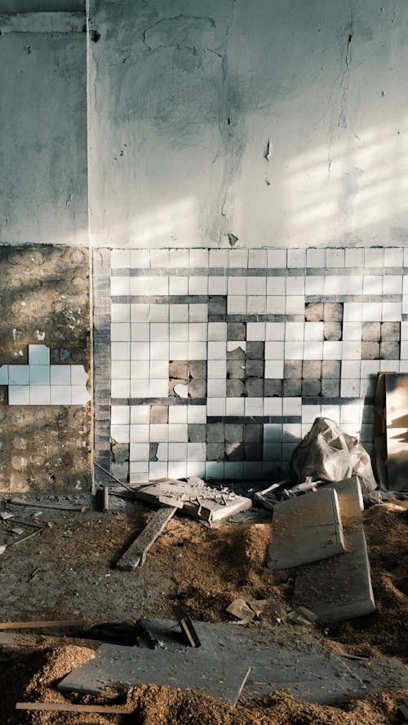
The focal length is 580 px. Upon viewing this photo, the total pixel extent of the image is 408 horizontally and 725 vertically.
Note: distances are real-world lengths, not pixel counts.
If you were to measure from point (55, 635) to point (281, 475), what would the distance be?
258cm

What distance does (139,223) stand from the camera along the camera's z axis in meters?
4.92

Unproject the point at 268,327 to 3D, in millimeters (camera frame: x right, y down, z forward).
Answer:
(557, -305, 5031)

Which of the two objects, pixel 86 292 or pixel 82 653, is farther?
pixel 86 292

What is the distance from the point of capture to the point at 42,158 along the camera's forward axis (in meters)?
4.74

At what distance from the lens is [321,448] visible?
15.4 ft

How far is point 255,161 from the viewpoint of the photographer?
193 inches

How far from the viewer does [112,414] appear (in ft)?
16.5

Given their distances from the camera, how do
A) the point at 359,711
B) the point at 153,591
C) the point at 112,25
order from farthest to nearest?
1. the point at 112,25
2. the point at 153,591
3. the point at 359,711

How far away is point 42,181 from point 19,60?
0.96m

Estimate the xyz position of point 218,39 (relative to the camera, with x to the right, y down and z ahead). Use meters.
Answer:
(0.12, -2.67, 4.78)

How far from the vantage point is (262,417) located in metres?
5.10

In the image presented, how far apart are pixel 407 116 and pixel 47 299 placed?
341 centimetres

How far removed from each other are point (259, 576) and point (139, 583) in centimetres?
75

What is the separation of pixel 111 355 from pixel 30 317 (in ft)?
2.42

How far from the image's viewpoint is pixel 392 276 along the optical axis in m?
5.04

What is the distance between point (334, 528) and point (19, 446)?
107 inches

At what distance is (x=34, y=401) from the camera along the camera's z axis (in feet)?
16.1

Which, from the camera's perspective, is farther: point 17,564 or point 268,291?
point 268,291

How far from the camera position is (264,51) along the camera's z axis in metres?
4.80

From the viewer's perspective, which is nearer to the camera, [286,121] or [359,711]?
[359,711]

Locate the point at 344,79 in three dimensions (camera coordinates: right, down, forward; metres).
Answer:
(1.18, -2.37, 4.85)

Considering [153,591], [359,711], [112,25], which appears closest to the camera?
[359,711]
